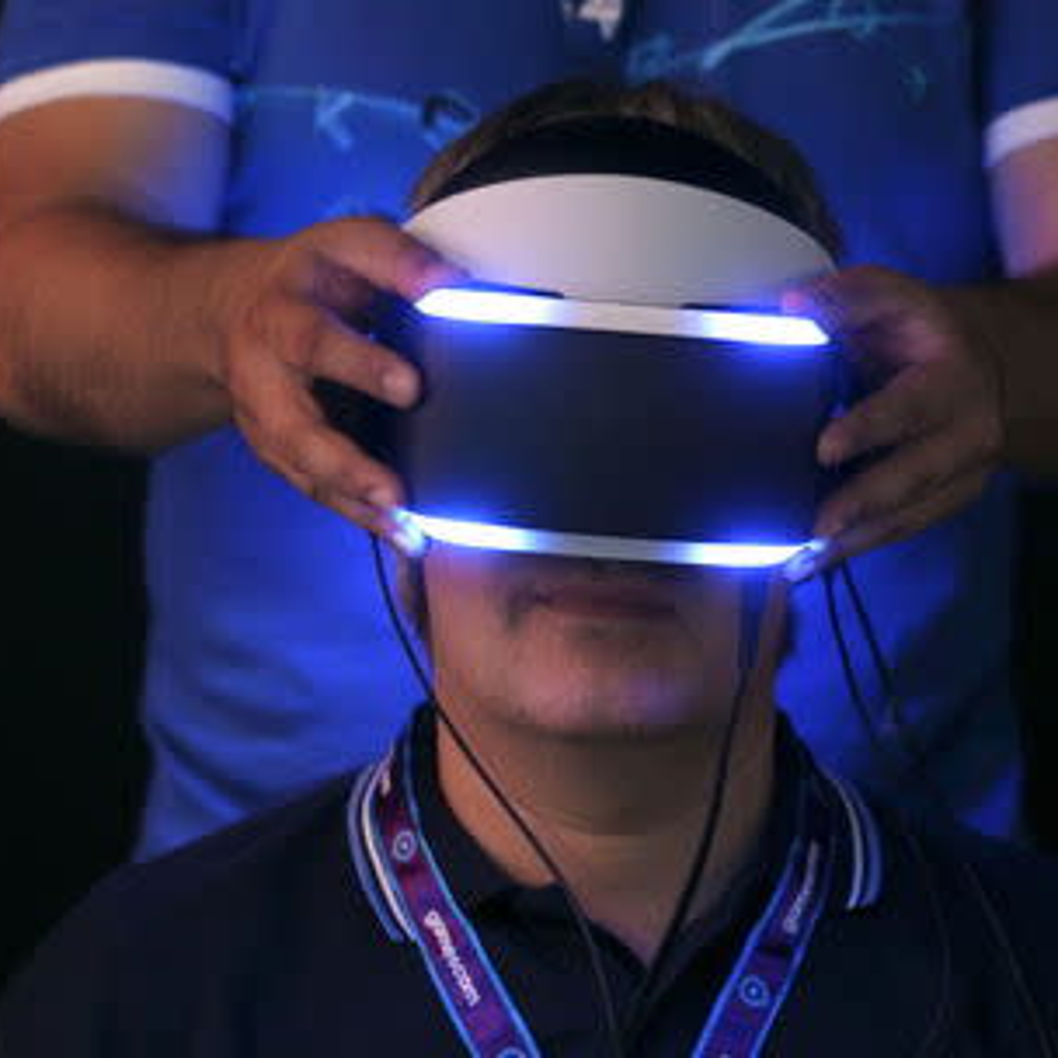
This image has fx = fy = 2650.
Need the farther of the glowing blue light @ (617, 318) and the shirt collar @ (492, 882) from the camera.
the shirt collar
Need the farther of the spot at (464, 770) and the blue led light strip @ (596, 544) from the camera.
the spot at (464, 770)
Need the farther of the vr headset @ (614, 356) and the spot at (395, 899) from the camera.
the spot at (395, 899)
